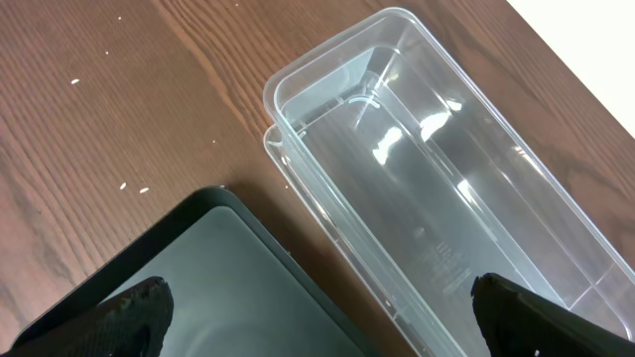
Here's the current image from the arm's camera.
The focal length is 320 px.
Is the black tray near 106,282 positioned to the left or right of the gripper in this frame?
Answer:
left
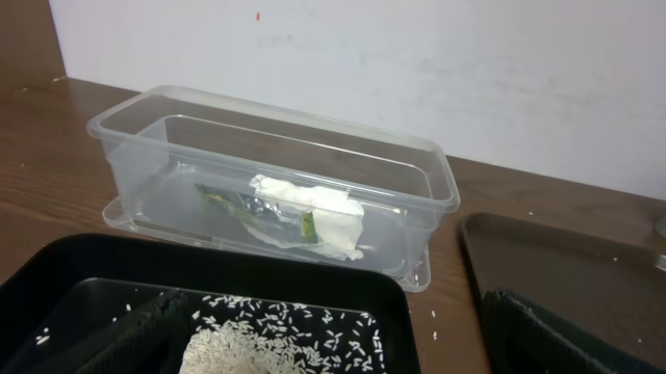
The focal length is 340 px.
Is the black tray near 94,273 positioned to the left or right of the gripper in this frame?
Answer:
left
